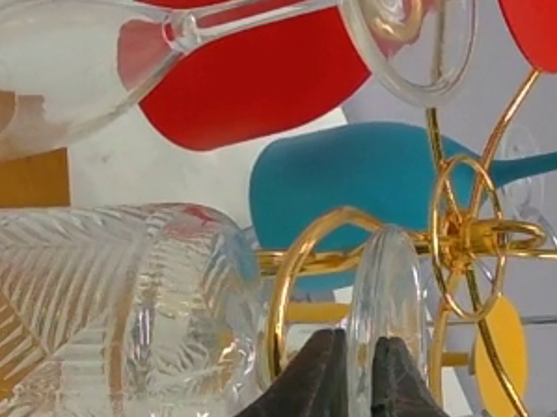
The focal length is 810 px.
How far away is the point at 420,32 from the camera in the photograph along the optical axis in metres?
0.210

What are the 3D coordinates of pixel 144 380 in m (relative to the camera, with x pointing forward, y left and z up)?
(0.176, 0.028, -0.037)

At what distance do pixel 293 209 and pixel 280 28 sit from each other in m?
0.106

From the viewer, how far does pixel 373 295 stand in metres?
0.151

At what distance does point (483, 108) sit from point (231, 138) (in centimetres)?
43.7

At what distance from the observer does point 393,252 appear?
0.159 metres

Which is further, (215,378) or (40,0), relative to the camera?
(40,0)

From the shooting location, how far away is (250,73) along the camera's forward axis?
0.321 metres

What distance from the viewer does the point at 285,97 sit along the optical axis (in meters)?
0.325

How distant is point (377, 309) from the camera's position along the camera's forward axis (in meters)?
0.149

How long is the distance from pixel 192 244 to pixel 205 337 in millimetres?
22

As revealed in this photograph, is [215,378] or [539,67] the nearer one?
[215,378]

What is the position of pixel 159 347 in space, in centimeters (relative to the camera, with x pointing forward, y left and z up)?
(17.6, 2.5, -3.0)

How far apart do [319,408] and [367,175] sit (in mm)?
278

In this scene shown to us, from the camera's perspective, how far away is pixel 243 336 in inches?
6.77

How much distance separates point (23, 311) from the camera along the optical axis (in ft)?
0.619

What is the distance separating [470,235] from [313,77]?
0.093m

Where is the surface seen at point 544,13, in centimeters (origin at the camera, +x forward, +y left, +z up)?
(27.3, -9.2, 6.7)

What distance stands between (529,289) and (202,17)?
2.112ft

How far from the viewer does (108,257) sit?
0.189 meters
